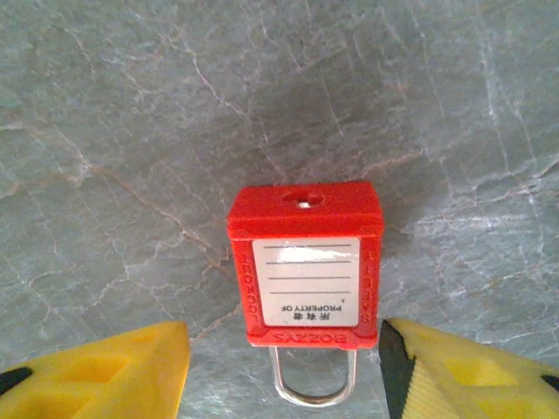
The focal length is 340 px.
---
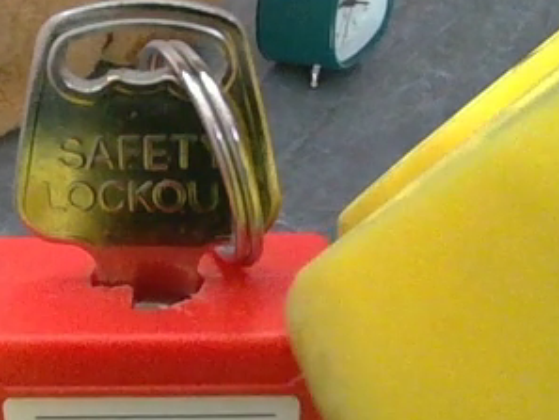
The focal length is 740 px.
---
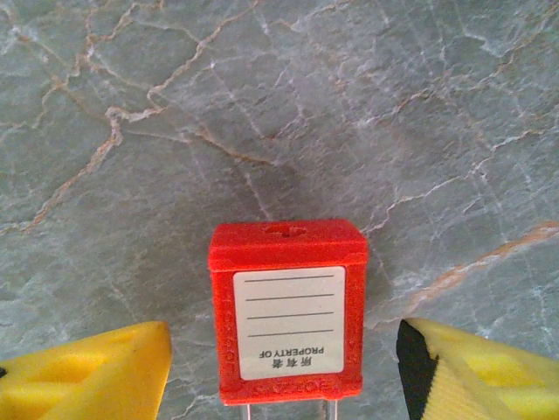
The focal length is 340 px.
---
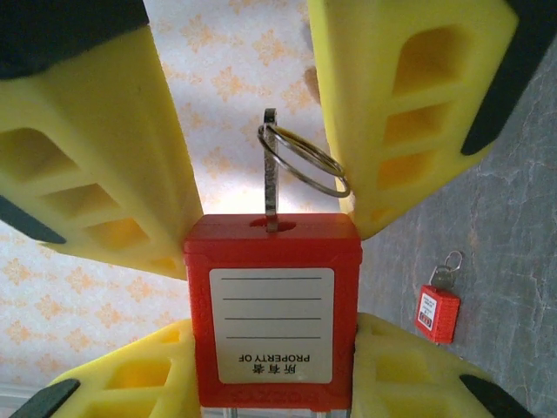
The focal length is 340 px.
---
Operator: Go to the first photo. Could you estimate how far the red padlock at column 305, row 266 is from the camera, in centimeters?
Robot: 8.9 centimetres
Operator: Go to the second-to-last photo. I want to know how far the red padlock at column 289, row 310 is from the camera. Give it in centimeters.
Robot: 8.5 centimetres
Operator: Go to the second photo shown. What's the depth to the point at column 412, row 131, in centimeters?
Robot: 46.3 centimetres
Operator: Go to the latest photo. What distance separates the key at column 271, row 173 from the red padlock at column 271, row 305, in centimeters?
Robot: 2.8 centimetres
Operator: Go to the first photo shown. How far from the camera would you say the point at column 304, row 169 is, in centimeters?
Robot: 9.8 centimetres
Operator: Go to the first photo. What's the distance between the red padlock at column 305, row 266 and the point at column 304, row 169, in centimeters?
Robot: 2.8 centimetres
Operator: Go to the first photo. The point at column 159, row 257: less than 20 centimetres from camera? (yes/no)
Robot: Yes
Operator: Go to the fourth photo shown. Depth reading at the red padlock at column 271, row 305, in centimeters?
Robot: 7.3 centimetres
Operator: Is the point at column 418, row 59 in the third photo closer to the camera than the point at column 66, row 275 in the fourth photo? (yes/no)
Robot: Yes
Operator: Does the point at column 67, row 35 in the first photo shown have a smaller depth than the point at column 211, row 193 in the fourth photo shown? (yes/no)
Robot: Yes
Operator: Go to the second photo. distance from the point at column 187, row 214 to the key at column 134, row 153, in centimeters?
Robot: 0.7 centimetres
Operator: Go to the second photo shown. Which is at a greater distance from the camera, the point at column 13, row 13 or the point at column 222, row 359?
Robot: The point at column 13, row 13
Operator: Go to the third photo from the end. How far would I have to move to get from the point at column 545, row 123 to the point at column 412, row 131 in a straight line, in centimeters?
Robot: 42.7 centimetres
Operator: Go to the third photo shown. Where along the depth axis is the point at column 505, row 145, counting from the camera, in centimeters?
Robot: 9.9 centimetres
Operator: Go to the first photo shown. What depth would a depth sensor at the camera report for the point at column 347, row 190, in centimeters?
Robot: 9.3 centimetres
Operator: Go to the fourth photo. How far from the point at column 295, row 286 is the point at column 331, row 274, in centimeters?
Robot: 0.8 centimetres
